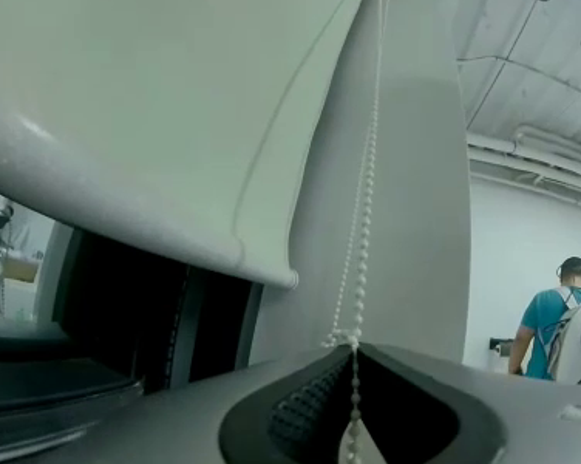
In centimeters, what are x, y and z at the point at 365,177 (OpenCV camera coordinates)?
(9.0, -6.9, 27.2)

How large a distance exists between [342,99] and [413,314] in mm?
316

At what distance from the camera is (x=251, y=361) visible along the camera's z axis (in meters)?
0.239

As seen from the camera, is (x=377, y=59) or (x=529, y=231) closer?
(x=377, y=59)

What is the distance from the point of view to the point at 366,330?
0.220 m

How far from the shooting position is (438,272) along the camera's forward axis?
0.213 metres

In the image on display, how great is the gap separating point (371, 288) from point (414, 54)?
42.2 centimetres

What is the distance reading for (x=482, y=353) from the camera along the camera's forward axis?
136.0cm

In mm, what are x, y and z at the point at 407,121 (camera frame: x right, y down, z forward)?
(157, -160, 282)

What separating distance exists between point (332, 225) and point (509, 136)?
220.4 centimetres

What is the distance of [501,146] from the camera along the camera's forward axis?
1244mm

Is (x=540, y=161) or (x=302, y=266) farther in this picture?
(x=540, y=161)

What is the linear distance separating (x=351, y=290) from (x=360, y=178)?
0.444ft

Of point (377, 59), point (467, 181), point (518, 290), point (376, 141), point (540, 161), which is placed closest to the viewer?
point (467, 181)

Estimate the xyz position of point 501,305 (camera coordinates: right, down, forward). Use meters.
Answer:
(1.745, 0.648, 1.400)

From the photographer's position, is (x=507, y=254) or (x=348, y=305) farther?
(x=507, y=254)

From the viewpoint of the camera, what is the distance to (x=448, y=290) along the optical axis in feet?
0.668

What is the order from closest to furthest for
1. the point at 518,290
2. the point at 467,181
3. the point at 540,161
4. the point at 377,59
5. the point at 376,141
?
1. the point at 467,181
2. the point at 376,141
3. the point at 377,59
4. the point at 540,161
5. the point at 518,290

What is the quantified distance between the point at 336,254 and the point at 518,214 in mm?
2411

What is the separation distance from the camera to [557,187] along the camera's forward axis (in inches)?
52.86

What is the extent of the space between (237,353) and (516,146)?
2.143 meters

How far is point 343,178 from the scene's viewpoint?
0.917ft

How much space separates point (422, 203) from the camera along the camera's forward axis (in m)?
0.241
